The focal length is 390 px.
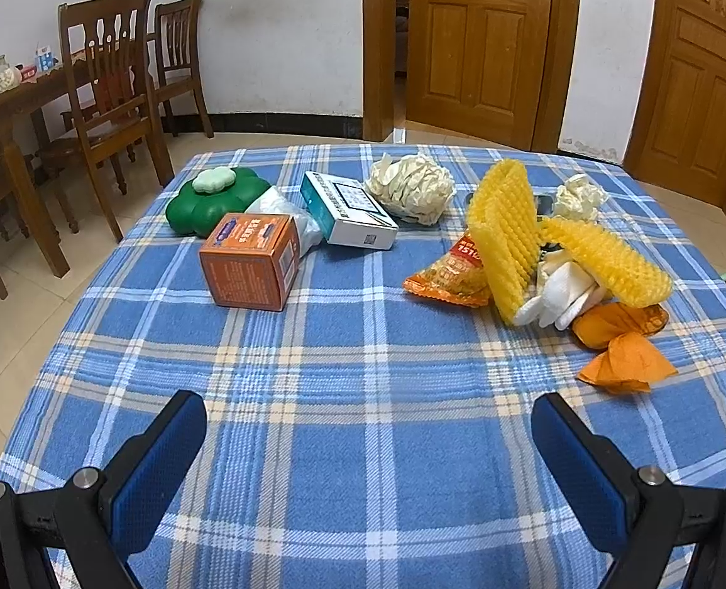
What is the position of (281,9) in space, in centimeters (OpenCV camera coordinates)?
(-41.5, -141.8, 151.6)

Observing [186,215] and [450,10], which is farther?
[450,10]

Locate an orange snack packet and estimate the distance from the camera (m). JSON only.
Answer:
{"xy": [452, 275], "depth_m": 0.231}

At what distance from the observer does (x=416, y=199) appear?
27.5 cm

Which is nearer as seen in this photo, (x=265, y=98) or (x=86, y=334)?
(x=86, y=334)

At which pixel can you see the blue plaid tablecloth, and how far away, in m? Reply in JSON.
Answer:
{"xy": [351, 432], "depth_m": 0.175}

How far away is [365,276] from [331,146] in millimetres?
239

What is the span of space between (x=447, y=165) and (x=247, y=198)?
212mm

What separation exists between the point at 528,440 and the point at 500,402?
0.084 feet

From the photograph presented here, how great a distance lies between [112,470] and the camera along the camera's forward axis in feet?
0.213

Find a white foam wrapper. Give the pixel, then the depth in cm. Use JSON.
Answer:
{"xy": [557, 294], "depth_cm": 18.7}

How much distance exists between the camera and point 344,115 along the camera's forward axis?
185.2cm

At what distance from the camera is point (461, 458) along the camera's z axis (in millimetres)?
162

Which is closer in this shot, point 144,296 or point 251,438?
point 251,438

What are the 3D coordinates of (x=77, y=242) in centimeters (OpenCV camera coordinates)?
(-122.4, -21.1, 131.8)

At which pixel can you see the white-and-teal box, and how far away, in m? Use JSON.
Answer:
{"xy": [351, 210], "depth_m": 0.265}

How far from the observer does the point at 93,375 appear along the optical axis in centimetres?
19.4

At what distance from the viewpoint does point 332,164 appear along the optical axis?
394 millimetres

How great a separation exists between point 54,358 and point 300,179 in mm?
277

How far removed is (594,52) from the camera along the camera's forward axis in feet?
3.962

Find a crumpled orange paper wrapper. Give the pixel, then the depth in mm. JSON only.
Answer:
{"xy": [625, 351], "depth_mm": 174}

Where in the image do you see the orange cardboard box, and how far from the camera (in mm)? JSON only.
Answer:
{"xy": [251, 260], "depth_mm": 210}

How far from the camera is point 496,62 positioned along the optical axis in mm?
1630
